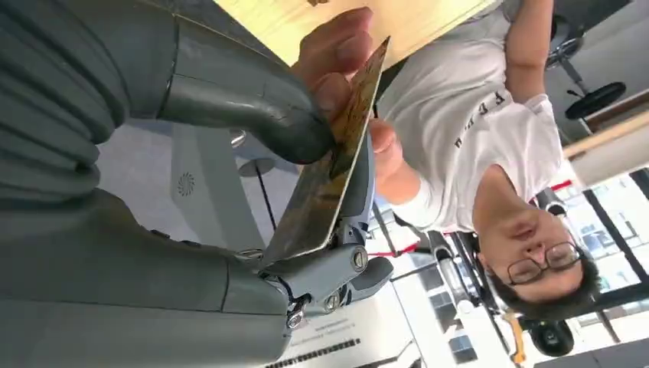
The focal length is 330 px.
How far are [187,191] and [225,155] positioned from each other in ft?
0.705

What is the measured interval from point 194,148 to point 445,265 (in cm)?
139.0

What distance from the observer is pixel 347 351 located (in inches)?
221.62

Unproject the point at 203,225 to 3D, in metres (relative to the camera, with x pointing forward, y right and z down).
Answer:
(1.199, -0.442, 0.141)

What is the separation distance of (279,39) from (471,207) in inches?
22.77

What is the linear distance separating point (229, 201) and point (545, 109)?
1.043 meters

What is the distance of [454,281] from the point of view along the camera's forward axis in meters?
1.770

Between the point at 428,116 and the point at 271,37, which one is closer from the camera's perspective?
the point at 271,37

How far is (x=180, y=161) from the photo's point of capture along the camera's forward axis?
1.294 meters

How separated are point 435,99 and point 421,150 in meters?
0.132

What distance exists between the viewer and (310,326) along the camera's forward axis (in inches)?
237.02

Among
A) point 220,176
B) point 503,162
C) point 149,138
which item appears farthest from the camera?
point 149,138

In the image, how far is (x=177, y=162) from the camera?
4.262 feet

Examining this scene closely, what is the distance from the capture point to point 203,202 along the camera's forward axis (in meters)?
1.205

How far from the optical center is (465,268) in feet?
5.943

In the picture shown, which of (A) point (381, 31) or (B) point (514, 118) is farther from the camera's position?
(B) point (514, 118)

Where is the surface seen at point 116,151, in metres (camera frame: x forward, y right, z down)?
(1.788, -1.134, -0.189)

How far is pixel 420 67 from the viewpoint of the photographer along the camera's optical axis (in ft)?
2.687

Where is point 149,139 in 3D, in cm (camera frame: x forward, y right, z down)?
(179.9, -95.8, -25.3)

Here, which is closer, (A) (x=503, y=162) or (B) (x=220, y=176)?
(A) (x=503, y=162)

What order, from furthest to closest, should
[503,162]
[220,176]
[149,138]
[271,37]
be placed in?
[149,138]
[220,176]
[503,162]
[271,37]

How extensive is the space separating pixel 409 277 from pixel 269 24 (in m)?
6.236

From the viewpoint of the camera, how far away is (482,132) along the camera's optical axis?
0.787m
